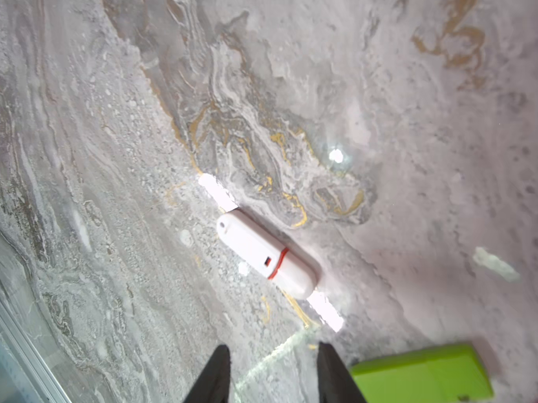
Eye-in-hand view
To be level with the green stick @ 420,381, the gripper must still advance 0.007 m.
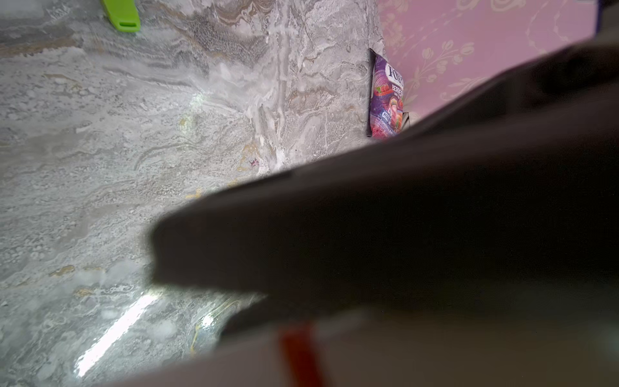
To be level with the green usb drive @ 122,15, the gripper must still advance 0.129 m.
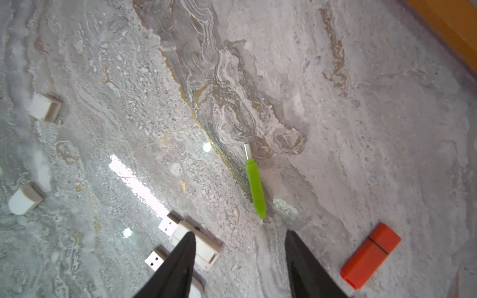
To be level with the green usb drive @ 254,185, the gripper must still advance 0.036 m.
